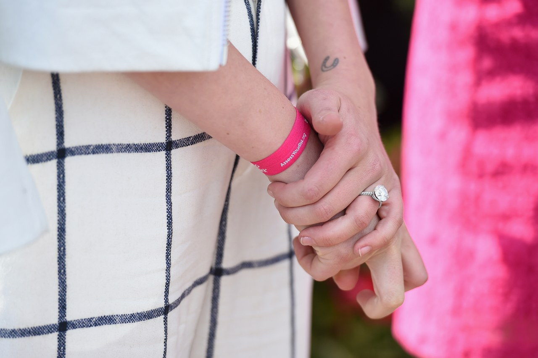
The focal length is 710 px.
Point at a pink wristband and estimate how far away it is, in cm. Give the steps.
Position in the image: (287, 148)
Edges: (265, 175), (307, 121)
Size in the image = √((307 - 265)² + (175 - 121)²) = 68 px
Physical size ≈ 5.9 cm
Depth = focal length · physical size / size in the image = 710 · 5.9 / 68 = 61.6 cm
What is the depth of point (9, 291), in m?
0.566
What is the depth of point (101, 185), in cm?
57.4
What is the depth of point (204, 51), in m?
0.521
